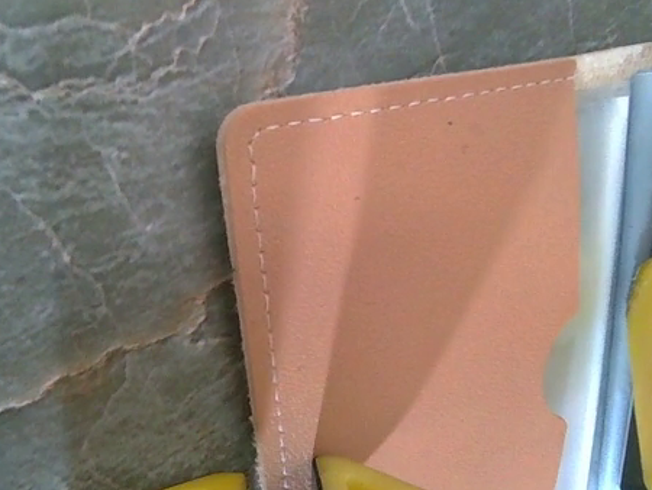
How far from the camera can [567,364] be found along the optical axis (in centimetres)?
11.7

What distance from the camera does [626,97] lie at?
0.11 metres

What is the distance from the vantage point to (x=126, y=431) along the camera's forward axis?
0.08 meters

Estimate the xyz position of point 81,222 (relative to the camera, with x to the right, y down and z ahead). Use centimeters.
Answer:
(-3.0, -0.3, 6.9)

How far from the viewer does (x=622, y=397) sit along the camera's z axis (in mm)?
123

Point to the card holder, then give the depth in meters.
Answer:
(410, 293), 0.093 meters

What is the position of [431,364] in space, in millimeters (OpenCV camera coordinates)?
(18, 20, 98)

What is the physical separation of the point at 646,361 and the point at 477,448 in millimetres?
33

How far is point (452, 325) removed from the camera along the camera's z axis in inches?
3.88

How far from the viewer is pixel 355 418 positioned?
3.65 inches

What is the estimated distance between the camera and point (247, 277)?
7.8 centimetres

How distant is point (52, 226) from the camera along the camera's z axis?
0.07 m

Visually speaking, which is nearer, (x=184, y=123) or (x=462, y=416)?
(x=184, y=123)

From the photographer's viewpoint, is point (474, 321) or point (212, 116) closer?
point (212, 116)

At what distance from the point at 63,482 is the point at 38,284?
0.095 ft

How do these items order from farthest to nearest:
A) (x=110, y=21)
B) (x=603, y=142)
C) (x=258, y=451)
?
(x=603, y=142), (x=258, y=451), (x=110, y=21)

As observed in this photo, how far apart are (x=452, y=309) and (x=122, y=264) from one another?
5.5 cm
